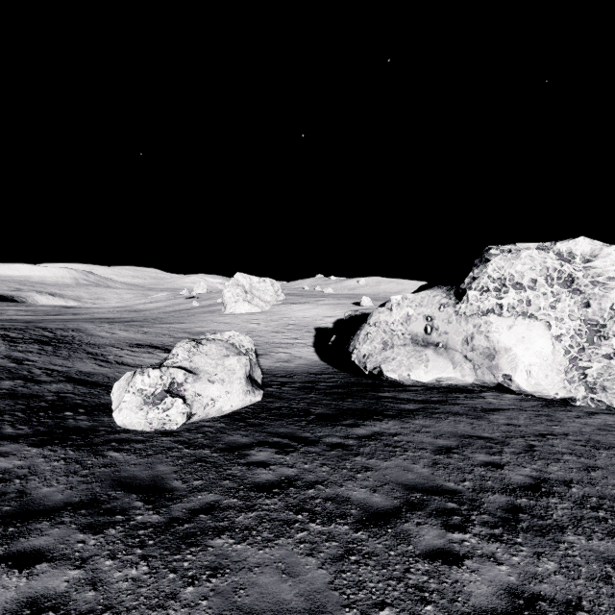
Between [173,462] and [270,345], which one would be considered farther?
[270,345]

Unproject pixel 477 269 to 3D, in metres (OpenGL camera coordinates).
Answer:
(8.26, 1.85, -14.98)

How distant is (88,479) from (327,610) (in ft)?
17.0

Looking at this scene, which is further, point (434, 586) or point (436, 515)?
point (436, 515)

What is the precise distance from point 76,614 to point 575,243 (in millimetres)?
18188

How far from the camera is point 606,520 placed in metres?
5.73

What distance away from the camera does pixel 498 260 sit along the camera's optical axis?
560 inches

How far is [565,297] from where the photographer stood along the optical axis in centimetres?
1280

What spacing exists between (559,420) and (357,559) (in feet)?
37.1

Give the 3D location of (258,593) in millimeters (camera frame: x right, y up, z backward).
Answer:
(-611, -3532, -3799)

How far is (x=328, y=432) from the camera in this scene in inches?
378

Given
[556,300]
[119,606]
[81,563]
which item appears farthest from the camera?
[556,300]

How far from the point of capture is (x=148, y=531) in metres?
4.73

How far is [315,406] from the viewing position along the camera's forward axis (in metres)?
12.6

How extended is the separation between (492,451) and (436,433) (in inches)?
63.5

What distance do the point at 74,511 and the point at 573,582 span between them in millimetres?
7594

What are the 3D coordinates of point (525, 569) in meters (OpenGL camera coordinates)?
(3.15, -3.79, -4.45)

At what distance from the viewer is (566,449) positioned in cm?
895

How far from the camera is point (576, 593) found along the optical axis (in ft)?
13.4

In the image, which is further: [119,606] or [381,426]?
[381,426]

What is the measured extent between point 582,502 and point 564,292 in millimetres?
9469

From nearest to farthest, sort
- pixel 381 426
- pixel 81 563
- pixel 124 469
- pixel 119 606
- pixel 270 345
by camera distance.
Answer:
pixel 119 606 < pixel 81 563 < pixel 124 469 < pixel 381 426 < pixel 270 345

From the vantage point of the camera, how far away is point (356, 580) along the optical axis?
409 centimetres
